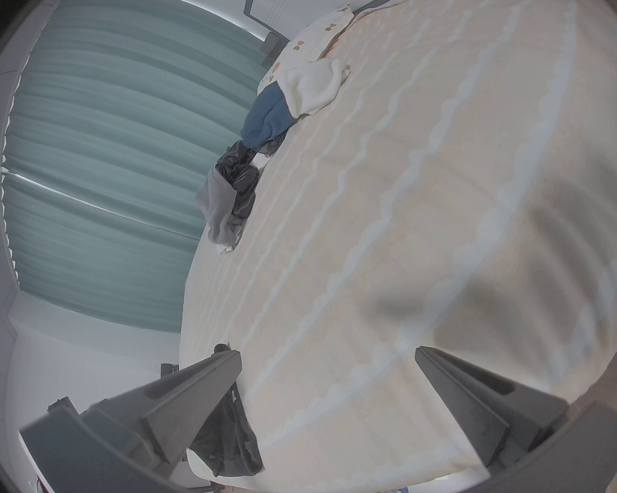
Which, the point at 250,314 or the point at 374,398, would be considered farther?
the point at 250,314

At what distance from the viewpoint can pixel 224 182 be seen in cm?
43.7

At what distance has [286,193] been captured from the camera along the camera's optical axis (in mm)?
317

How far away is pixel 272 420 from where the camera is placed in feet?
0.593

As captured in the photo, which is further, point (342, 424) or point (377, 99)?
point (377, 99)

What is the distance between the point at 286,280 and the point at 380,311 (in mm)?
137

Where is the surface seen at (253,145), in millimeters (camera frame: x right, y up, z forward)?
(-149, 270, 478)

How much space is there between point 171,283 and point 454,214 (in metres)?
2.404

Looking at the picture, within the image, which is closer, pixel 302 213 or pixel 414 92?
pixel 414 92

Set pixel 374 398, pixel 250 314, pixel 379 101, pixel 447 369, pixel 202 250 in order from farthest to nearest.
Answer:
1. pixel 202 250
2. pixel 250 314
3. pixel 379 101
4. pixel 374 398
5. pixel 447 369

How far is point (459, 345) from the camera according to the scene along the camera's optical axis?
79mm

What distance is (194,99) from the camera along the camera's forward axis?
3.524 ft

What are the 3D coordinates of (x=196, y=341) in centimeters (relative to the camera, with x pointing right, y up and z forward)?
(-42.7, -34.8, 62.0)

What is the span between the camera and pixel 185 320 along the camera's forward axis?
3.334 ft

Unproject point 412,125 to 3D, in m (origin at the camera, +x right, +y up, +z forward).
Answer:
(0.095, 0.115, 0.148)

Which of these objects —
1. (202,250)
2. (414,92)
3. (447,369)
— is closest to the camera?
(447,369)

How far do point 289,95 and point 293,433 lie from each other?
503mm

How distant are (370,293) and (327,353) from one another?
0.066 metres

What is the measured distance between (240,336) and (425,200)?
0.333 m

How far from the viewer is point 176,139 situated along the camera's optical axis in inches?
46.61

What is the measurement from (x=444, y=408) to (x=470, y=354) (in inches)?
1.43

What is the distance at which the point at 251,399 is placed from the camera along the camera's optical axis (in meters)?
0.231

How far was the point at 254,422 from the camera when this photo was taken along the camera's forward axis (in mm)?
208
